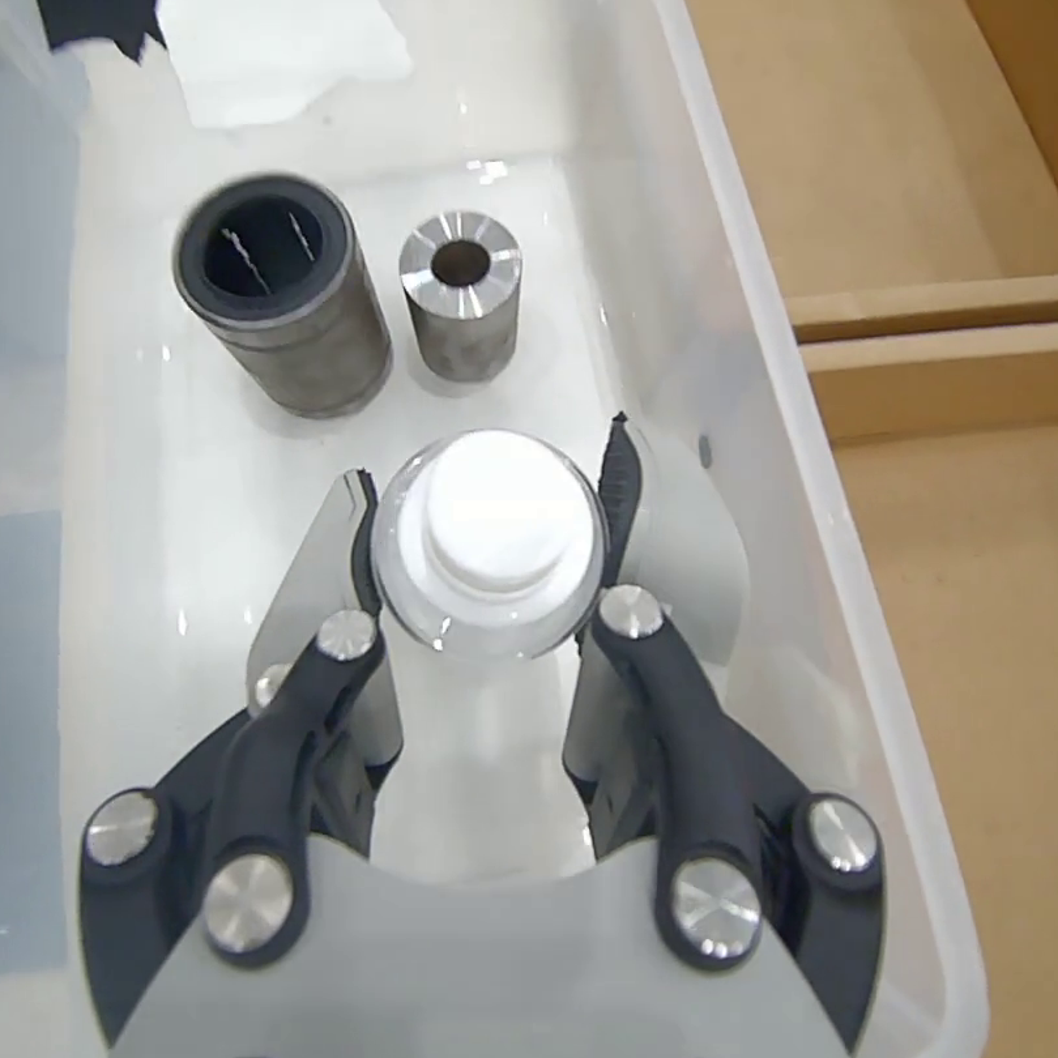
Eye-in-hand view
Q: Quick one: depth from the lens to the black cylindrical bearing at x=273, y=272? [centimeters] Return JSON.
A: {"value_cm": 20.7}
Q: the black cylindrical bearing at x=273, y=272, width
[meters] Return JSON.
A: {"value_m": 0.048}
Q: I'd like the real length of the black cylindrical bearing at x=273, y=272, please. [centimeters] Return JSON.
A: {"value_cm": 7.8}
